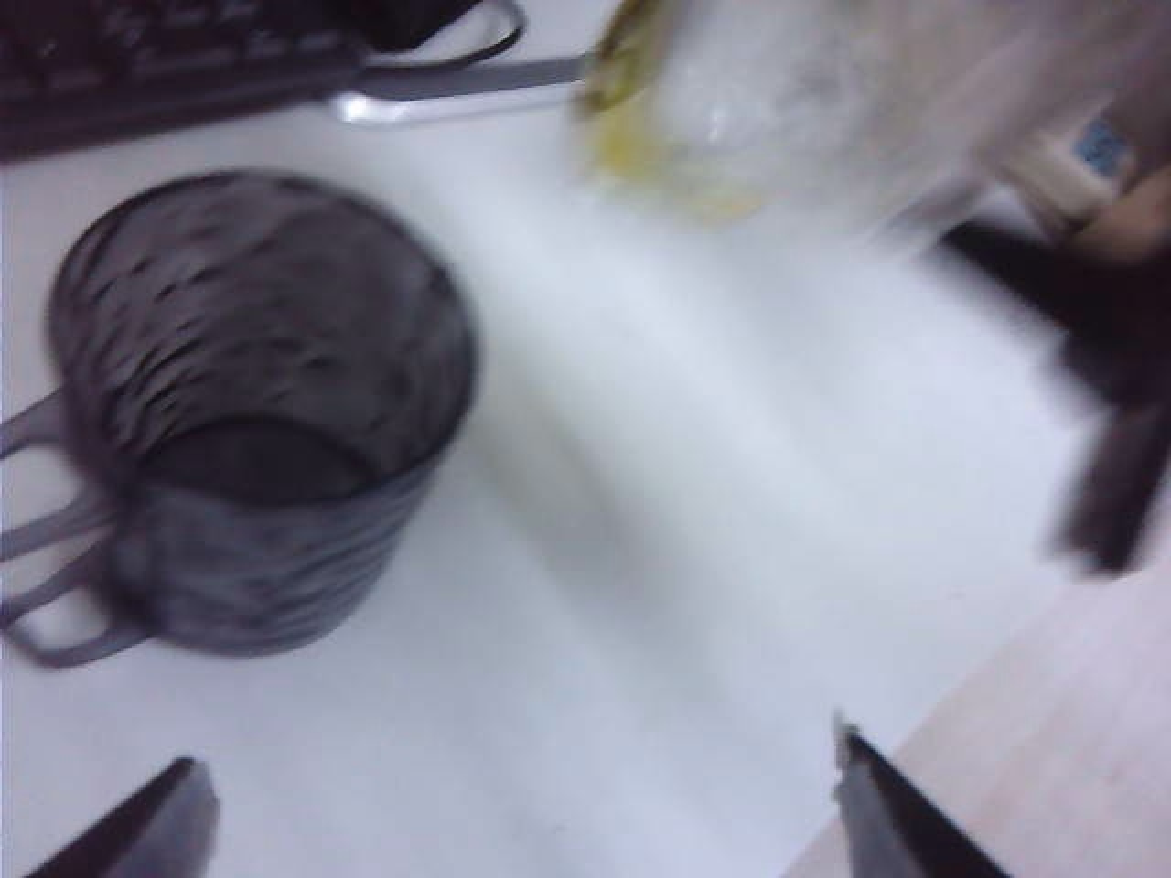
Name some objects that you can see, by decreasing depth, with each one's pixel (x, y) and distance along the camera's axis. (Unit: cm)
black keyboard: [74, 72], 25.5 cm
dark gray mug: [266, 375], 23.7 cm

